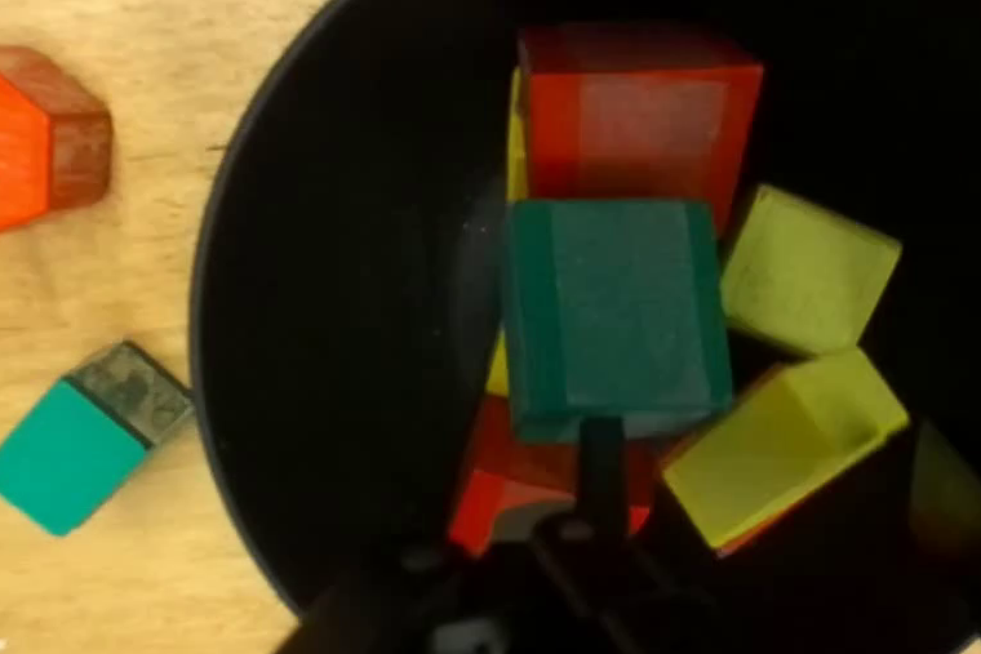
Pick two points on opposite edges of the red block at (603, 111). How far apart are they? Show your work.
Real size ≈ 4.1 cm
Endpoints: (523, 97), (748, 137)
Size in the image = sqrt((748 - 523)^2 + (137 - 97)^2) = 229 px
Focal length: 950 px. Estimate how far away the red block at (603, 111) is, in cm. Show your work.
Depth = focal length * real size / size in the image = 950 * 4.1 / 229 = 17.0 cm
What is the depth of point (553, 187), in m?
0.18
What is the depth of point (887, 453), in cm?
22.3
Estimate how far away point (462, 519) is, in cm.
20.4
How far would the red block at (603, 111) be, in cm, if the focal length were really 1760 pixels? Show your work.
Depth = focal length * real size / size in the image = 1760 * 4.1 / 229 = 31.5 cm
